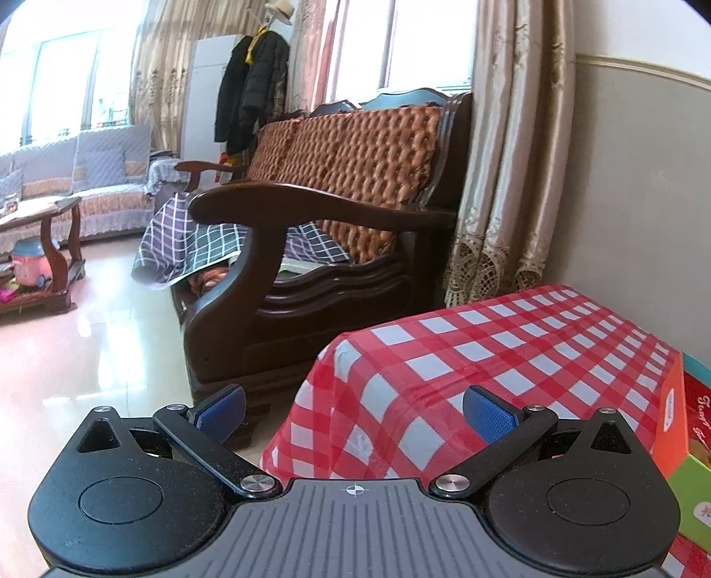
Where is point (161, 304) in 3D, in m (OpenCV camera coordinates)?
(-0.801, -0.014, 1.209)

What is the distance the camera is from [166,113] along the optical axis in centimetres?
228.8

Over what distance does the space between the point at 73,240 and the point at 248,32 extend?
97.75 inches

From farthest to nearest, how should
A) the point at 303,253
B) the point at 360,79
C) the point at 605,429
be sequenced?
the point at 360,79
the point at 303,253
the point at 605,429

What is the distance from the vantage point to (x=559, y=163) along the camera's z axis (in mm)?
528

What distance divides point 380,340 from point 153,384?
2.692ft

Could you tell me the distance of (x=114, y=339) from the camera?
0.948 metres

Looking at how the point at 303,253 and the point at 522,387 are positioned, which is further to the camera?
the point at 303,253

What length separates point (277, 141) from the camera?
1.536 meters

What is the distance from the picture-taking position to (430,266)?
75.7 cm

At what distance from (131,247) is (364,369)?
2047 mm

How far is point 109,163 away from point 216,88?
104.0 cm

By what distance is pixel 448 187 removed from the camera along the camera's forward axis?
717 mm

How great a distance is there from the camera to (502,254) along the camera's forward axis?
608 mm

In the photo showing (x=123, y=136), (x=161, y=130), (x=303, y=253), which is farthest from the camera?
(x=161, y=130)

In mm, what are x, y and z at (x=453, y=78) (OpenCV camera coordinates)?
(327, -762, 874)

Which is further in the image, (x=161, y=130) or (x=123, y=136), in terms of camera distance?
(x=161, y=130)

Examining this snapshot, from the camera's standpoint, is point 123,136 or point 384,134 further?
point 123,136

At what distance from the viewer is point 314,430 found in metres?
0.339

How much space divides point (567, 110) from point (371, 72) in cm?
104.0

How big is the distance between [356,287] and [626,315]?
1.913 feet

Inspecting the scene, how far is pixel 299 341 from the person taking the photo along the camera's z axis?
25.35 inches

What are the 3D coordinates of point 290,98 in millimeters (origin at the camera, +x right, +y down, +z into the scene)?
(-367, -1192, 1598)
